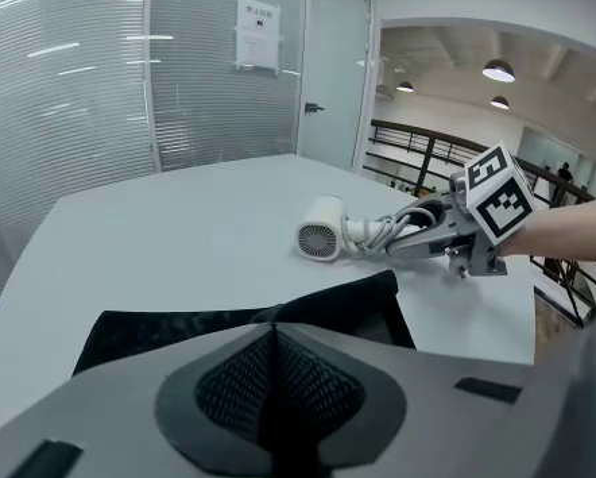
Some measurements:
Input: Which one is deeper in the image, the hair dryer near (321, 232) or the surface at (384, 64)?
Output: surface at (384, 64)
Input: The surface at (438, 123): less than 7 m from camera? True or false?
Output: True
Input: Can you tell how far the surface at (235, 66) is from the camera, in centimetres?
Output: 91.6
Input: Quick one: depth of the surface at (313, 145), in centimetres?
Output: 163.9
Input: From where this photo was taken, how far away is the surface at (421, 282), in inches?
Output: 11.2
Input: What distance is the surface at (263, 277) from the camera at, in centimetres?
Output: 27.2
